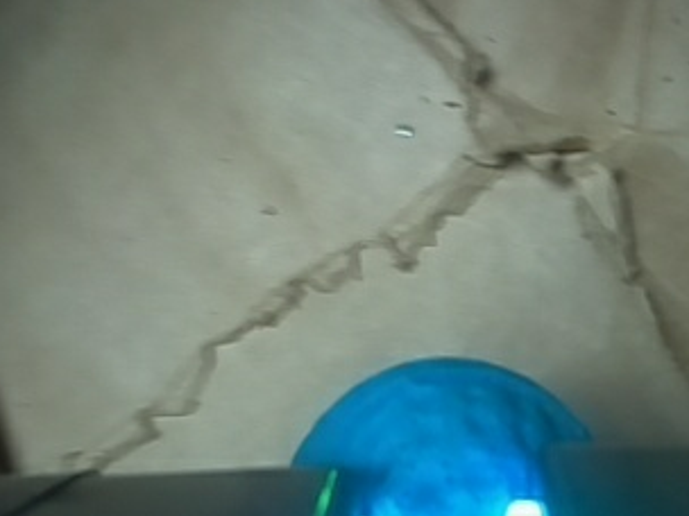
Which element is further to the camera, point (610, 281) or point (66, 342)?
point (66, 342)

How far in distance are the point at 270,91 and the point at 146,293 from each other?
0.039 m

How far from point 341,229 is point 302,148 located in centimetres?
1.5

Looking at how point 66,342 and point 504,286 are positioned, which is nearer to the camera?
point 504,286

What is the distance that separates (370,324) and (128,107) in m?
0.056

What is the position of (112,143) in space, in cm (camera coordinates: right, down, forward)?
(-4.0, -1.9, 13.0)

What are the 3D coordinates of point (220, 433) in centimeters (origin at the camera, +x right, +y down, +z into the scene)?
(-2.0, 2.8, 12.3)

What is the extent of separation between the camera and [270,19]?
122mm

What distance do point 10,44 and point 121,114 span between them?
0.026 meters

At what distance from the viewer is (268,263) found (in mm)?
121

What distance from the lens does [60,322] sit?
0.434 feet

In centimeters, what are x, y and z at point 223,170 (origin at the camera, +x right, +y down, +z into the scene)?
(-2.0, -1.4, 12.4)

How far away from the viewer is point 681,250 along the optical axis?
10.0 centimetres

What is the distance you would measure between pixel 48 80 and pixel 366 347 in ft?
0.239

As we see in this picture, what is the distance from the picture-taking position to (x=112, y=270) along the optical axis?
13.0 cm

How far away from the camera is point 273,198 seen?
0.121 metres

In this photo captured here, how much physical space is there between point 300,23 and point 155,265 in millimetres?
46

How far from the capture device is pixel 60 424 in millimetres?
131

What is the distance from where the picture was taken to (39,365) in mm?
133

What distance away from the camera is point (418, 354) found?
0.372 ft
